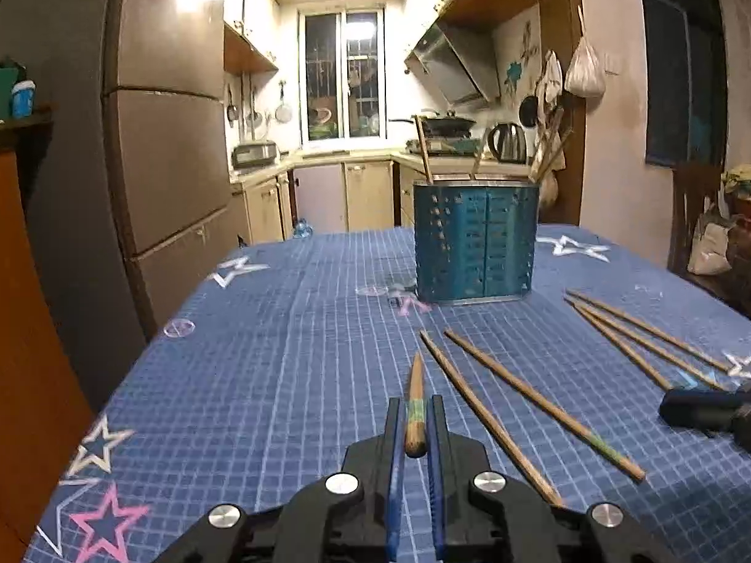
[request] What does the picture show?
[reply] A robot gripper holds a wooden chopstick over a table with a patterned cloth, more chopsticks and a perforated utensil holder, with a kitchen in the background.
[request] Looking at the picture, what's the actual width of the blue perforated utensil holder seen at (476,246)?
[reply] 14.2 centimetres
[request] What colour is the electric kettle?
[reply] The kettle is black and silver.
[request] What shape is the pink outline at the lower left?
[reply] A five-pointed star
[request] Which is more close to camera, the blue perforated utensil holder seen at (476,246) or the blue grid tablecloth seen at (266,381)?
[reply] The blue grid tablecloth
